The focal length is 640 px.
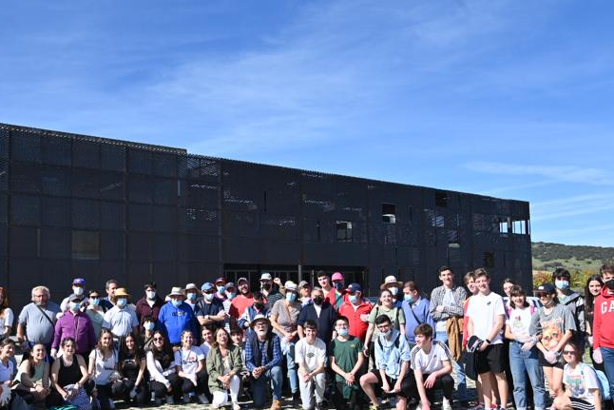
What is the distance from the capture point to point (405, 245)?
37.1 metres

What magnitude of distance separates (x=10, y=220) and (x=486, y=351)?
2077 cm

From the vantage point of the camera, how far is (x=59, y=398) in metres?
8.40

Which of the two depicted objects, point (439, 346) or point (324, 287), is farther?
point (324, 287)

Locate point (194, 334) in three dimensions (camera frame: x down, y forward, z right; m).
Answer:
(2.07, 10.02, -1.80)

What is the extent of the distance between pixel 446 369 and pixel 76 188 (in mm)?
20891

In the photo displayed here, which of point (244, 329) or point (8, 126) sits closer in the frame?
point (244, 329)

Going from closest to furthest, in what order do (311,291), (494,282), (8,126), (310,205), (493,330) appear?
1. (493,330)
2. (311,291)
3. (8,126)
4. (310,205)
5. (494,282)

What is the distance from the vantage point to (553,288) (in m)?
8.33

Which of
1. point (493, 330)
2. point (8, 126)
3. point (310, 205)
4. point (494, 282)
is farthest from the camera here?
point (494, 282)

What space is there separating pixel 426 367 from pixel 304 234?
960 inches

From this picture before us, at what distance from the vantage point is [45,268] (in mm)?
24514

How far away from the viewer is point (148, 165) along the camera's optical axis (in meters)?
28.2

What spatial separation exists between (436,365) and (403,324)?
732mm

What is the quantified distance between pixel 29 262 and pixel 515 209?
107 feet

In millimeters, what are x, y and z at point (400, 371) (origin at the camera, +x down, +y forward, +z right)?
(2318, 8908, 1297)

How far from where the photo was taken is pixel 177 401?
9.53 m

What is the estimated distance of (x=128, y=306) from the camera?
1035 centimetres

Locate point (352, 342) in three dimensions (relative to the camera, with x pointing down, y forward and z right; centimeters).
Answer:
(200, 923, 65)

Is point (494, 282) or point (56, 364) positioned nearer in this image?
point (56, 364)

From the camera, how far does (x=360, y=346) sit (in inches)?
365

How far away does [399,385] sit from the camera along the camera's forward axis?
8.74 m

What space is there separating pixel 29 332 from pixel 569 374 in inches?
288
